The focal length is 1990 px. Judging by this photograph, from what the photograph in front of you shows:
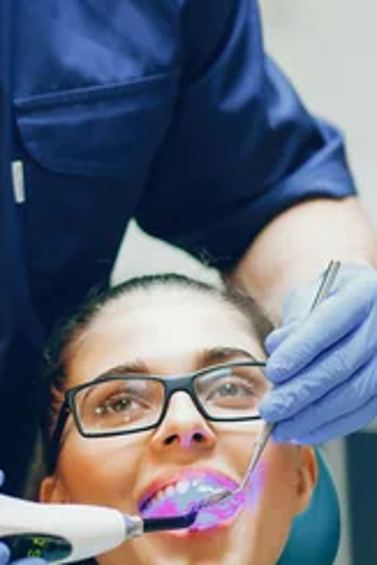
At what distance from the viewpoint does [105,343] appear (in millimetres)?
1895

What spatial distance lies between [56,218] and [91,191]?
4 cm

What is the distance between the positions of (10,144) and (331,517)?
0.51 meters

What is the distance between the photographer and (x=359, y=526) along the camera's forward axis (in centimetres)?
326

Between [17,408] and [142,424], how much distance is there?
0.22 metres

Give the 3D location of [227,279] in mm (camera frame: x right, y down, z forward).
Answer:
(41, -4, 2066)

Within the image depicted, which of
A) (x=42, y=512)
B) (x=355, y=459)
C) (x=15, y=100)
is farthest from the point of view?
(x=355, y=459)

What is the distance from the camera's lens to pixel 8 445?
2010mm

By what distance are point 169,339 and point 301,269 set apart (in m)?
0.17

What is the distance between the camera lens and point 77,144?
191cm

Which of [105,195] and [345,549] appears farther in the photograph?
[345,549]

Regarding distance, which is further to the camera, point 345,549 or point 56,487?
point 345,549

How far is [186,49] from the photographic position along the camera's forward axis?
198 cm

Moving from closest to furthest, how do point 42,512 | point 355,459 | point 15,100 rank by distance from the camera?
point 42,512, point 15,100, point 355,459

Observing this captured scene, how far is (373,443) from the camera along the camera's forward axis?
322cm

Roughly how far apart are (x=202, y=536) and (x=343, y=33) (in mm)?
2013

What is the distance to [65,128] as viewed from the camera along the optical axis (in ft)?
6.24

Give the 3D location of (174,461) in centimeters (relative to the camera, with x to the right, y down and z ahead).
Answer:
(-1, 16, 179)

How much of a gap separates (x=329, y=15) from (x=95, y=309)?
182 cm

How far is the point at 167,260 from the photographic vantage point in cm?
345

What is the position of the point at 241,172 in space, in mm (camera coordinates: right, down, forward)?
(54, -112, 2030)

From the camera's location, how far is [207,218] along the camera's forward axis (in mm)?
2071

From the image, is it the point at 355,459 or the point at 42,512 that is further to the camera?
the point at 355,459
